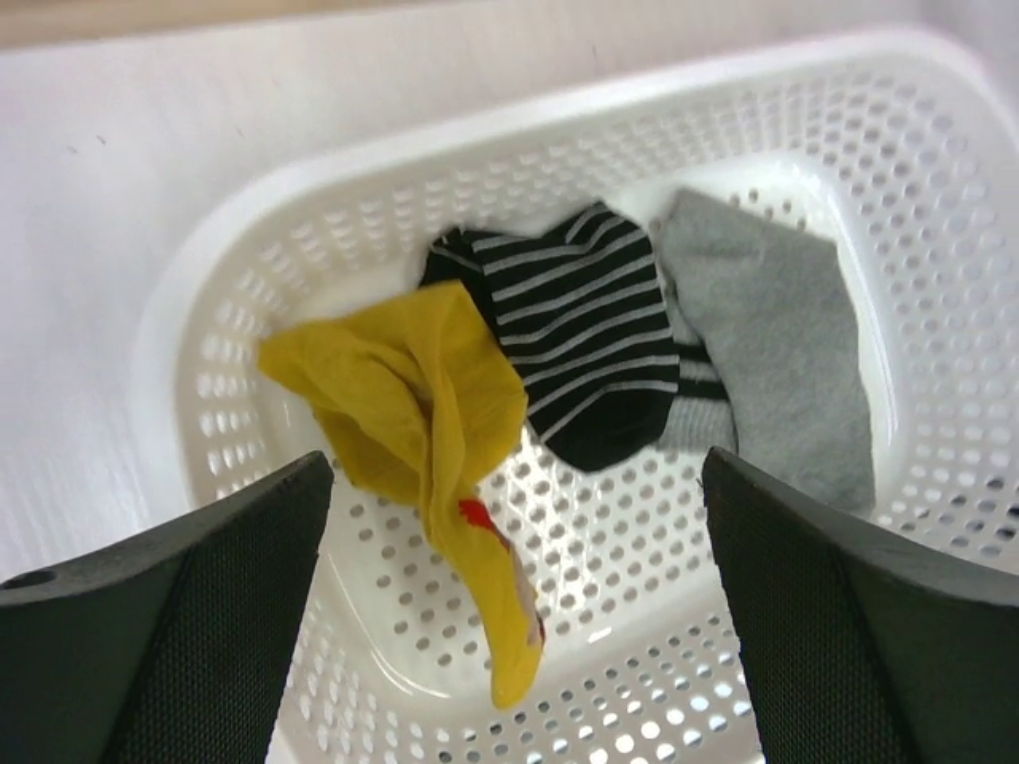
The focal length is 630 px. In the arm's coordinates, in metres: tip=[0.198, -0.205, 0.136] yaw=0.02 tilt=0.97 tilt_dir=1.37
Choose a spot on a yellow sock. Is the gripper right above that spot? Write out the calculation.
Yellow sock: at (414, 398)
Going straight down, the gripper lands at: (466, 452)
Gap right in the picture ≈ -0.015 m
Gap up in the picture ≈ 0.017 m
Picture right, in the arm's axes = (cos(yaw), sin(yaw)) = (cos(0.02), sin(0.02)) = (1.000, 0.020)
Picture up, in the arm's axes = (-sin(yaw), cos(yaw)) = (-0.020, 1.000)
Move = gap right × picture right + gap up × picture up = -0.015 × (1.000, 0.020) + 0.017 × (-0.020, 1.000) = (-0.015, 0.017) m
Target = tip + move = (0.198, -0.205) + (-0.015, 0.017) = (0.183, -0.188) m
Length of the move = √((-0.015)² + 0.017²) = 0.023 m
Lined up (within 0.02 m)? 0.023 ≥ 0.02, so no
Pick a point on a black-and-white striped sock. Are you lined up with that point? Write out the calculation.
Black-and-white striped sock: at (581, 343)
Going straight down, the gripper lands at: (466, 452)
Gap right in the picture ≈ 0.060 m
Gap up in the picture ≈ 0.042 m
Picture right, in the arm's axes = (cos(yaw), sin(yaw)) = (cos(0.02), sin(0.02)) = (1.000, 0.020)
Picture up, in the arm's axes = (-sin(yaw), cos(yaw)) = (-0.020, 1.000)
Move = gap right × picture right + gap up × picture up = 0.060 × (1.000, 0.020) + 0.042 × (-0.020, 1.000) = (0.059, 0.043) m
Target = tip + move = (0.198, -0.205) + (0.059, 0.043) = (0.257, -0.162) m
Length of the move = √(0.059² + 0.043²) = 0.073 m
Lined up (within 0.02 m)? 0.073 ≥ 0.02, so no
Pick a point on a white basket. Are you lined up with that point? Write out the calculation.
White basket: at (207, 303)
Going straight down, the gripper lands at: (466, 452)
Gap right in the picture ≈ -0.074 m
Gap up in the picture ≈ 0.042 m
Picture right, in the arm's axes = (cos(yaw), sin(yaw)) = (cos(0.02), sin(0.02)) = (1.000, 0.020)
Picture up, in the arm's axes = (-sin(yaw), cos(yaw)) = (-0.020, 1.000)
Move = gap right × picture right + gap up × picture up = -0.074 × (1.000, 0.020) + 0.042 × (-0.020, 1.000) = (-0.075, 0.041) m
Target = tip + move = (0.198, -0.205) + (-0.075, 0.041) = (0.123, -0.164) m
Length of the move = √((-0.075)² + 0.041²) = 0.085 m
Lined up (within 0.02 m)? 0.085 ≥ 0.02, so no
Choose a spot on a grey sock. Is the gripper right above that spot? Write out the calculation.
Grey sock: at (773, 358)
Going straight down, the gripper lands at: (466, 452)
Gap right in the picture ≈ 0.161 m
Gap up in the picture ≈ 0.039 m
Picture right, in the arm's axes = (cos(yaw), sin(yaw)) = (cos(0.02), sin(0.02)) = (1.000, 0.020)
Picture up, in the arm's axes = (-sin(yaw), cos(yaw)) = (-0.020, 1.000)
Move = gap right × picture right + gap up × picture up = 0.161 × (1.000, 0.020) + 0.039 × (-0.020, 1.000) = (0.160, 0.042) m
Target = tip + move = (0.198, -0.205) + (0.160, 0.042) = (0.358, -0.163) m
Length of the move = √(0.160² + 0.042²) = 0.165 m
Lined up (within 0.02 m)? 0.165 ≥ 0.02, so no
